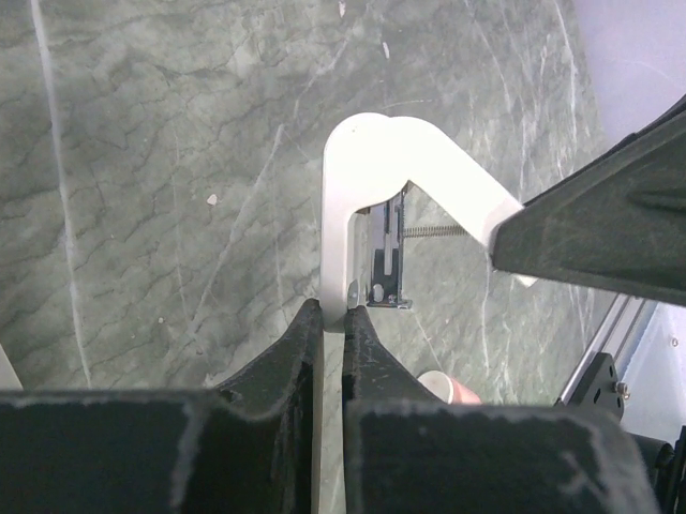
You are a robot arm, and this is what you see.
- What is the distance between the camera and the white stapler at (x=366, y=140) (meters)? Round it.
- 0.13 m.
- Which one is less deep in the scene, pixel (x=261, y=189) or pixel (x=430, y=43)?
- Pixel (x=261, y=189).
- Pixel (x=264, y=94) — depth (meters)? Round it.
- 0.19 m.
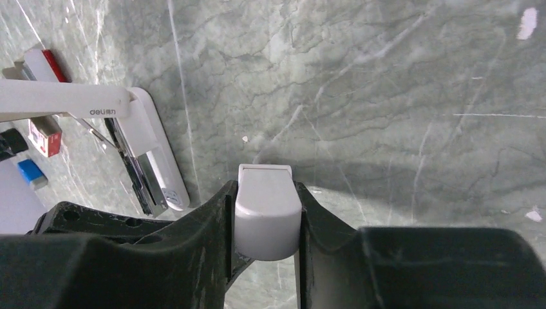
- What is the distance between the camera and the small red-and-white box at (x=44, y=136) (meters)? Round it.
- 0.33 m.
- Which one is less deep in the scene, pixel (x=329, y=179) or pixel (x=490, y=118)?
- Pixel (x=490, y=118).
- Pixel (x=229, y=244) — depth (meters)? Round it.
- 0.13 m.
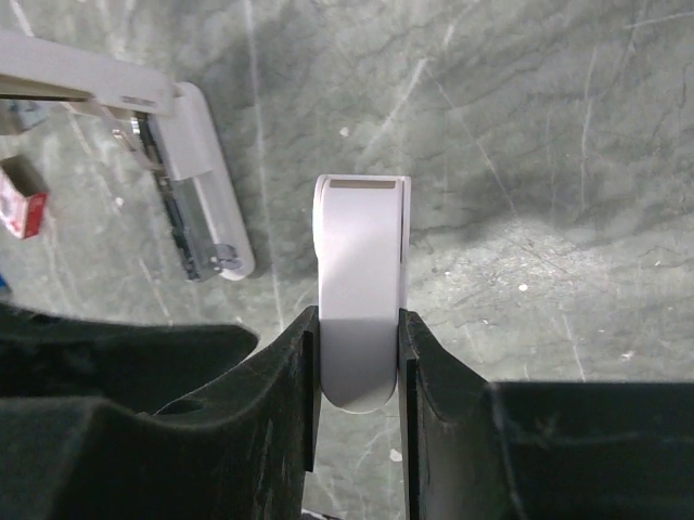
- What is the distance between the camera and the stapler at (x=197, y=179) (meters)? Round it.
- 0.24 m.
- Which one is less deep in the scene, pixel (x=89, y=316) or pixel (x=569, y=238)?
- Pixel (x=569, y=238).
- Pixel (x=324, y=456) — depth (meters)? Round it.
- 0.31 m.
